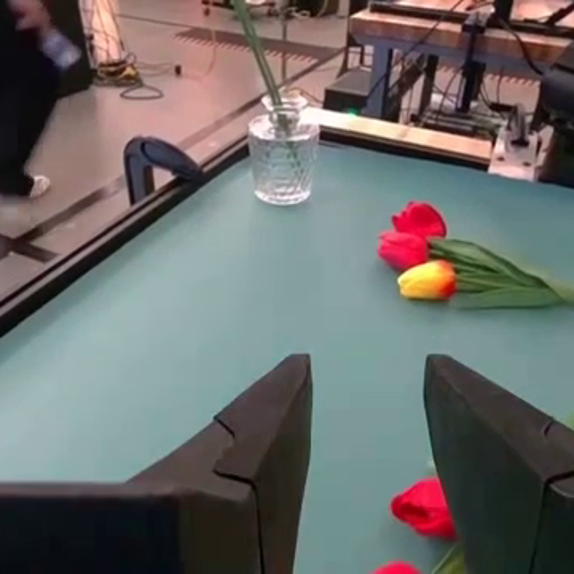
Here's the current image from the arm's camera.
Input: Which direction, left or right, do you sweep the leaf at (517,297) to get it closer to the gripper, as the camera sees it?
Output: Left
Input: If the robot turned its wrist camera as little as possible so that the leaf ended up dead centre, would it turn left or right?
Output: Right
